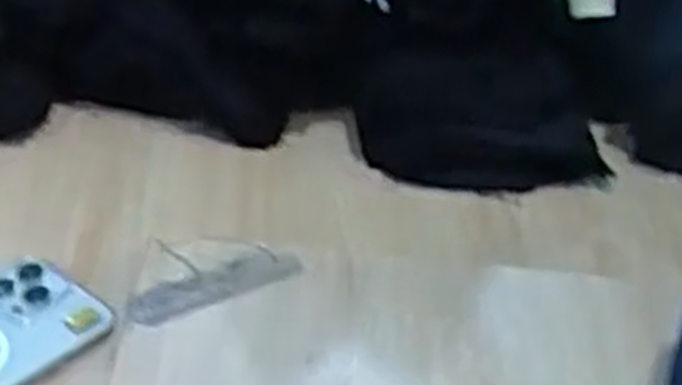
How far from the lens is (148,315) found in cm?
55.1

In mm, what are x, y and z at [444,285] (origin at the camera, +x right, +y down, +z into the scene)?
(58, 52, 597)

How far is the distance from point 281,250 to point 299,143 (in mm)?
198

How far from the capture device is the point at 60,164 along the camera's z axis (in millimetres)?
700

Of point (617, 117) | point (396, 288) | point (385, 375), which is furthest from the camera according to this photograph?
point (617, 117)

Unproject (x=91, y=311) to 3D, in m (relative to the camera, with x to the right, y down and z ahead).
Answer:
(-0.139, 0.066, 0.597)

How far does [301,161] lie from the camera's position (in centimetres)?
75.9

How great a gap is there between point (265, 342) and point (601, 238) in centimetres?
30.7

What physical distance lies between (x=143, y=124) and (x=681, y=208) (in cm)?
39.9

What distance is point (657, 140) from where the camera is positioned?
80.4cm

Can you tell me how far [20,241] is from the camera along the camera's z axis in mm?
650

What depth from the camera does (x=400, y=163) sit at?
75.3 cm

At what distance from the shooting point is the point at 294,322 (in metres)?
0.559

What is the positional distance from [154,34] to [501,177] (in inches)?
10.41

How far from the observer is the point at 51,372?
56.0 cm

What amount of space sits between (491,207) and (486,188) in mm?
24

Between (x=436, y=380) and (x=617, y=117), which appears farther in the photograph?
(x=617, y=117)

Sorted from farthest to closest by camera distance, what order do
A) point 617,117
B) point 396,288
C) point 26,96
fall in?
point 617,117
point 26,96
point 396,288

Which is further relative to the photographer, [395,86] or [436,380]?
[395,86]

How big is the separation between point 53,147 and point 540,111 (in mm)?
341

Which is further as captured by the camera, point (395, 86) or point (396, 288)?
point (395, 86)

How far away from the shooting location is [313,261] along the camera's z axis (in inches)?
23.53

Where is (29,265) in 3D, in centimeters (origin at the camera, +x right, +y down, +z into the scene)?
(-17.8, 4.2, 61.4)
